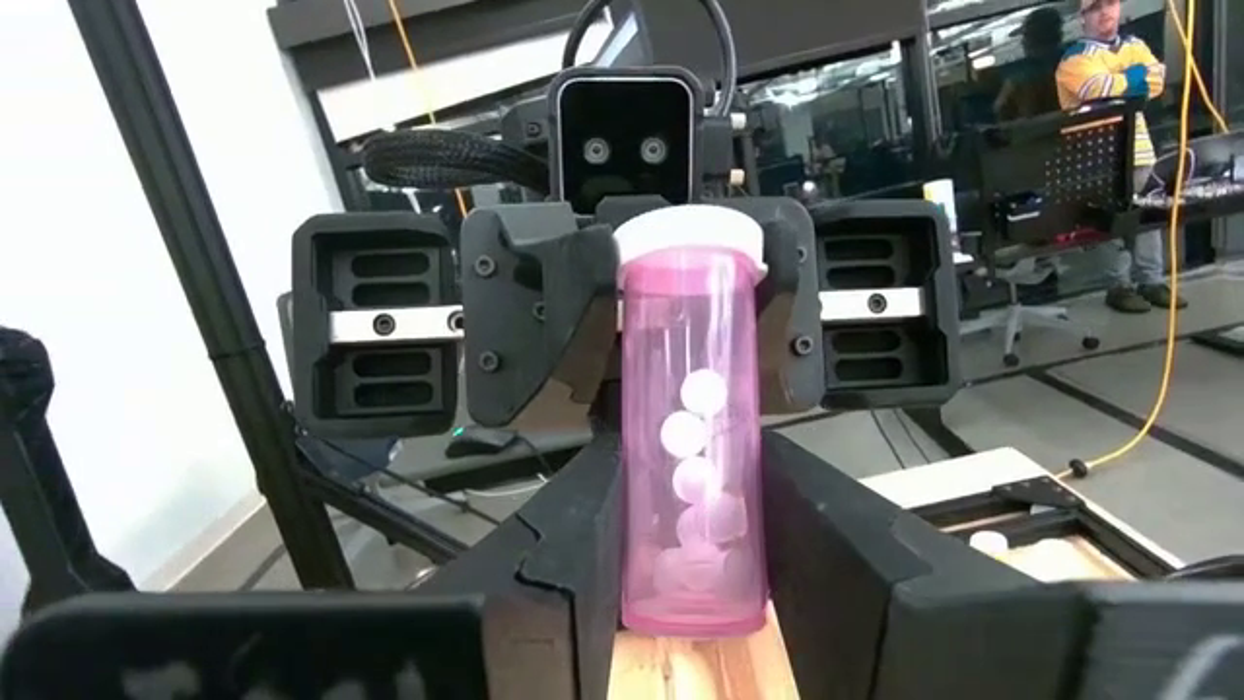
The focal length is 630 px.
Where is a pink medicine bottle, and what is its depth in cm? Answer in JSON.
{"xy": [689, 245], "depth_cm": 10.0}
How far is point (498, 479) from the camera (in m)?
0.964
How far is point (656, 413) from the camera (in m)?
0.096
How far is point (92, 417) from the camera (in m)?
2.358
